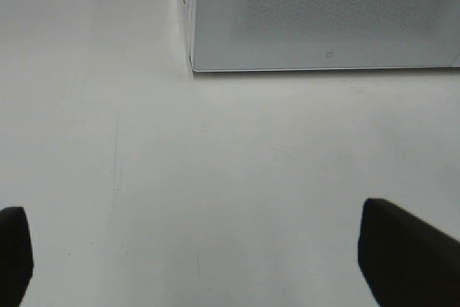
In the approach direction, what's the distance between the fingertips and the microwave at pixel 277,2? Roughly 0.374 meters ahead of the tips.
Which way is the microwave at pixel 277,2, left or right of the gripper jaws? The answer is right.
